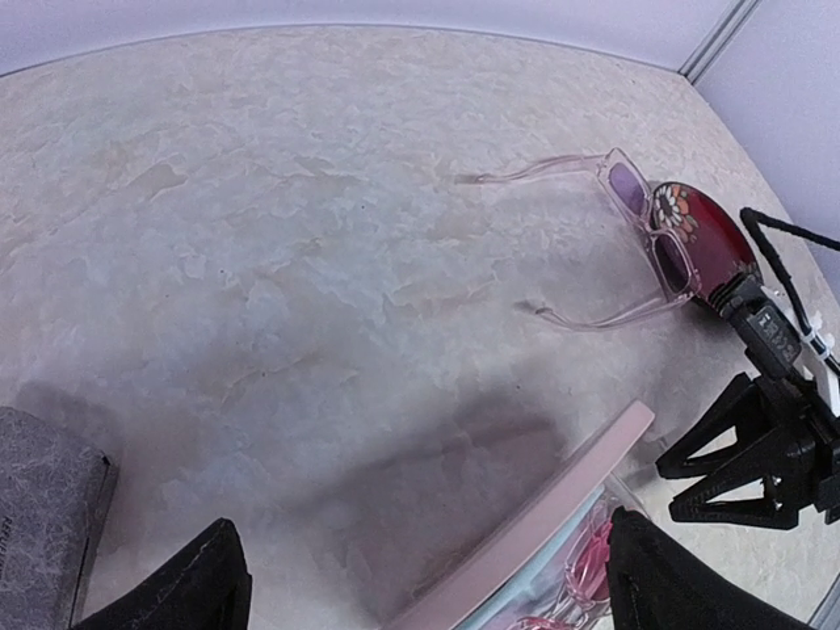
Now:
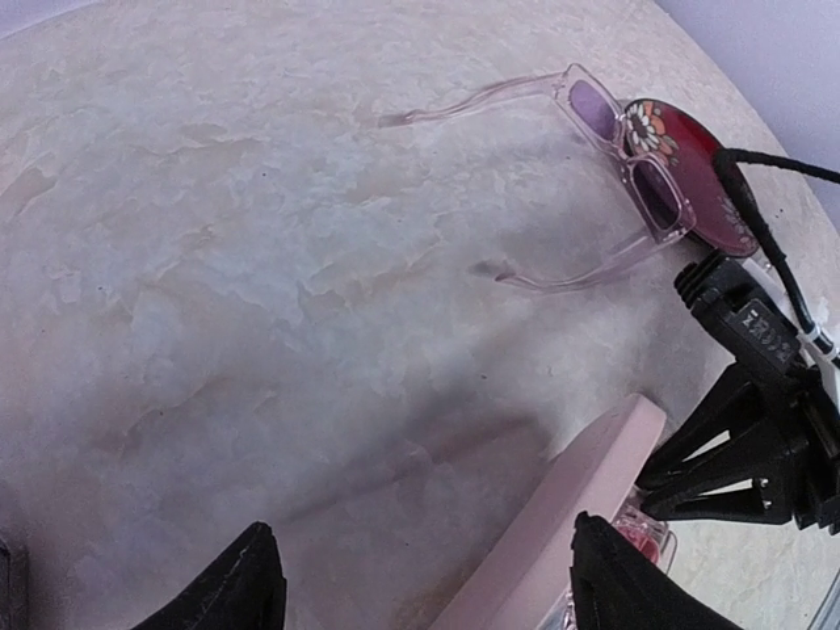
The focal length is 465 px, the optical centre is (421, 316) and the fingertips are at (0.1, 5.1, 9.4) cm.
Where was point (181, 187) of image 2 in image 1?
[295, 204]
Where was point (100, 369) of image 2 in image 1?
[214, 333]
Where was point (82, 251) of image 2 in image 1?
[207, 239]
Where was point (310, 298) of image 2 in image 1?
[392, 307]
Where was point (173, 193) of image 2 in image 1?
[288, 208]
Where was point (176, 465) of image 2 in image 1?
[270, 416]
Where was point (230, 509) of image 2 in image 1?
[309, 456]
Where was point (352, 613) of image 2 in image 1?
[393, 556]
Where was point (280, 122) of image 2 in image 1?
[377, 167]
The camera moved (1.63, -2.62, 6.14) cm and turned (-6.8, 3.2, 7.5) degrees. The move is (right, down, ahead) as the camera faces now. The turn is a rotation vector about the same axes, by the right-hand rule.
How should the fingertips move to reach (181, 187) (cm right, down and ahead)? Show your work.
In image 1: (295, 204)
Lens distortion: too large to triangulate
Estimated depth ≈ 21.4 cm
Right of the camera ≈ -12.5 cm
Down from the camera ≈ -6.7 cm
Offset = (right, down, depth) - fingertips = (-12.5, -6.7, 21.4) - (0.1, 5.1, 9.4) = (-12.6, -11.8, 12.0) cm
Would closing now pinch that exact spot? no
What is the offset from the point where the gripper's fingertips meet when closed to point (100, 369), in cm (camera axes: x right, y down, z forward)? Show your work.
In image 1: (214, 333)
Lens distortion: too large to triangulate
Estimated depth ≈ 17.1 cm
Right of the camera ≈ -14.2 cm
Down from the camera ≈ 2.4 cm
Offset = (right, down, depth) - fingertips = (-14.2, 2.4, 17.1) - (0.1, 5.1, 9.4) = (-14.3, -2.7, 7.7) cm
Would closing now pinch that exact spot? no
